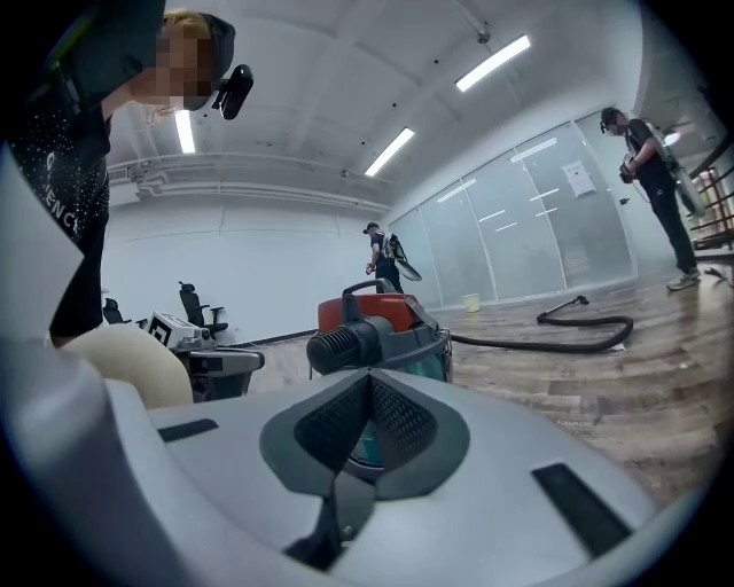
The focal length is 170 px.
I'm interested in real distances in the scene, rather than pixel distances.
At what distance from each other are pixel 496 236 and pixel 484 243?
9.18 inches

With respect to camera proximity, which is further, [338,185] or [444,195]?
[338,185]

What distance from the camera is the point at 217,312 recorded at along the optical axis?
2.43 m

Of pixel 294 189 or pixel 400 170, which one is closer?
pixel 294 189

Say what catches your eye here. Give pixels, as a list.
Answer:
- vacuum cleaner (384, 321)

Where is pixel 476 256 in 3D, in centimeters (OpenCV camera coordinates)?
(194.6, -60.4, 281.4)

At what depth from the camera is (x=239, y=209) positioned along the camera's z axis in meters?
2.85

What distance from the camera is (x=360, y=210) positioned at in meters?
4.49

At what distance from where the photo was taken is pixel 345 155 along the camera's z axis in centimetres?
345.1

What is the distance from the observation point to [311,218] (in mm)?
3698

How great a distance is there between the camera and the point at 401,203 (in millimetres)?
4088

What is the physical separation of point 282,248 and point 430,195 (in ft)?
10.90

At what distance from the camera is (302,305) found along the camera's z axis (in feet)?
10.83

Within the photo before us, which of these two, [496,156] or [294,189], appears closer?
[496,156]

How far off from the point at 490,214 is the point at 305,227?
3.65 meters

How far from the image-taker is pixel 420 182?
11.612 feet

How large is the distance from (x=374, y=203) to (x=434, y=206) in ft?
4.86

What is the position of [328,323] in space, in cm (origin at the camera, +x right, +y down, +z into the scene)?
(-8.7, 7.4, 36.4)
